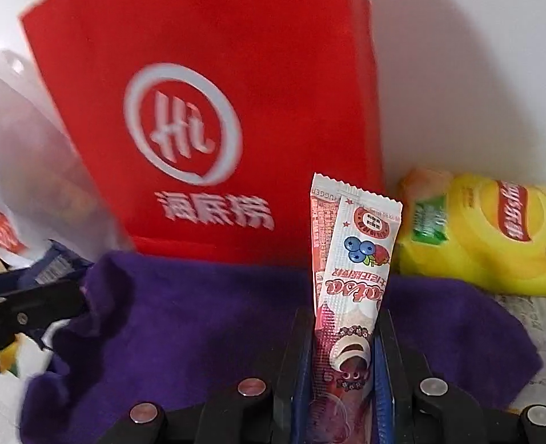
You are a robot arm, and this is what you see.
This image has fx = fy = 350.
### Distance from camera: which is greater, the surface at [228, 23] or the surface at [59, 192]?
Farther: the surface at [59, 192]

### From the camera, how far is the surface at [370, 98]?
Roughly 18.7 cm from the viewpoint.

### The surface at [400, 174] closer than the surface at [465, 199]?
No

